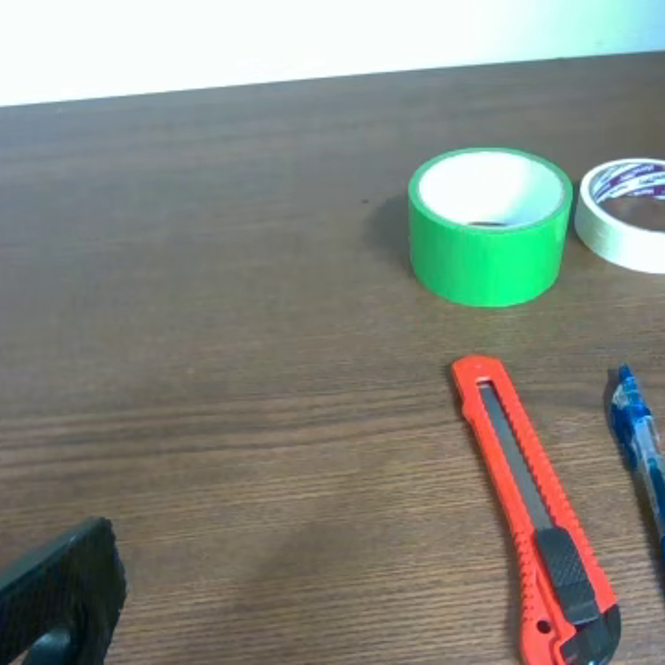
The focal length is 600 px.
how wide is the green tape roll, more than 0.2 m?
No
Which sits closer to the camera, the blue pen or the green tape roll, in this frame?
The blue pen
